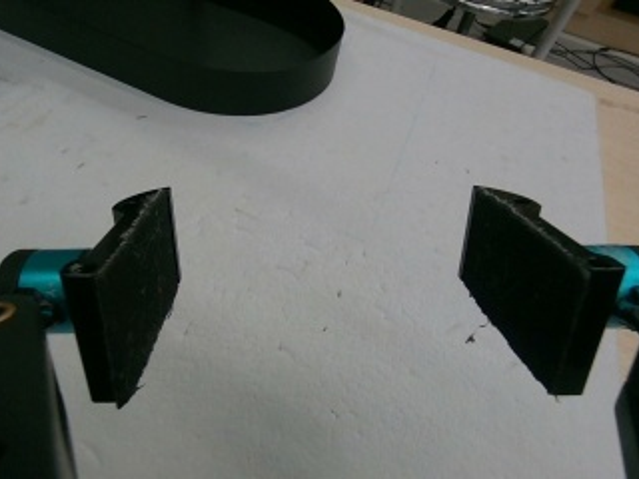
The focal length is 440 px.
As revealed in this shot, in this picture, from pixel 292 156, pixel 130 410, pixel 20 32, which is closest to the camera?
pixel 130 410

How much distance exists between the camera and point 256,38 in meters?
0.326

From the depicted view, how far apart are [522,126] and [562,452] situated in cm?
22.1

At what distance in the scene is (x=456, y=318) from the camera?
19.9 centimetres

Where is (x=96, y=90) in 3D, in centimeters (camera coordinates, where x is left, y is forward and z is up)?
(13.6, 25.4, 9.1)

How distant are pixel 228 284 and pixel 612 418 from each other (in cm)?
16.5

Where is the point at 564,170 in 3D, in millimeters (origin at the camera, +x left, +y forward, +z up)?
(-155, 289, 44)

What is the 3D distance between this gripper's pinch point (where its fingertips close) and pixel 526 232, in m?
0.048

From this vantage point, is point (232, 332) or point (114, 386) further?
point (232, 332)

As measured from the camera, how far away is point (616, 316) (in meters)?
0.083

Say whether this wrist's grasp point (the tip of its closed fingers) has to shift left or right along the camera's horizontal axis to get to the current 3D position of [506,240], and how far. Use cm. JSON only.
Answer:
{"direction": "right", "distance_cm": 4.0}

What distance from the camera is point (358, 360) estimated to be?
17.6cm

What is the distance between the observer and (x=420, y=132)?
0.942 feet

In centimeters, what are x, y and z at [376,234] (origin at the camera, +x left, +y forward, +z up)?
(-2.8, 22.2, 0.3)

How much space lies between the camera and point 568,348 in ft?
0.262

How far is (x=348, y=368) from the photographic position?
0.567 feet

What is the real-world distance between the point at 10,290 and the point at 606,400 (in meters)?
0.215

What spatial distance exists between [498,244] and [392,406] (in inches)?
3.65

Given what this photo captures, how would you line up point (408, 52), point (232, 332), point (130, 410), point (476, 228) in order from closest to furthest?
1. point (476, 228)
2. point (130, 410)
3. point (232, 332)
4. point (408, 52)

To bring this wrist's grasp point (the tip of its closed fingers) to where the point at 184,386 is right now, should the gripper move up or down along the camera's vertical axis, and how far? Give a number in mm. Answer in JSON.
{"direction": "down", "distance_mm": 47}

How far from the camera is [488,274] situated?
0.102 metres

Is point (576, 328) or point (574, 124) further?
point (574, 124)

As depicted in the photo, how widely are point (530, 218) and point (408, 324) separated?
108 mm

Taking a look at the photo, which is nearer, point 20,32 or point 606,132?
point 20,32

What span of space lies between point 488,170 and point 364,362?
159 millimetres

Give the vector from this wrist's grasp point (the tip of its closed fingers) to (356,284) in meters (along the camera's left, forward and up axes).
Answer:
(-0.017, 0.087, -0.014)

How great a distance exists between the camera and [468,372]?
0.598 ft
